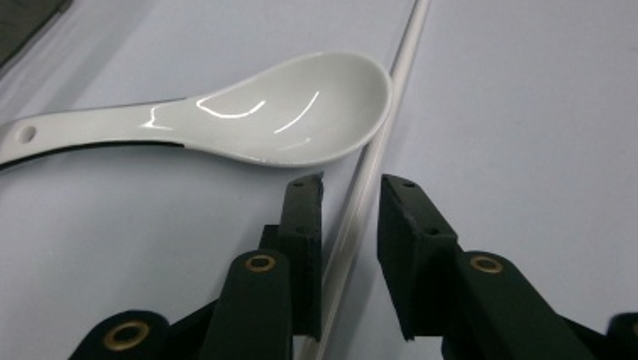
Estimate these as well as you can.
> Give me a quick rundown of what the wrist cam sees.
A glossy white spoon with a hole in its handle lies on a pale surface, with its bowl end next to a long thin white stick. The black gripper jaws come in from the bottom, on either side of the stick. Part of a dark object shows in the top left corner.
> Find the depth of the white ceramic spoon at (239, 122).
130 mm.
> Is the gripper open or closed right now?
Open, partway.
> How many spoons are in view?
There is one spoon.
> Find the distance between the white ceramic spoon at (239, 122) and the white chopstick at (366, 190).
51 mm.
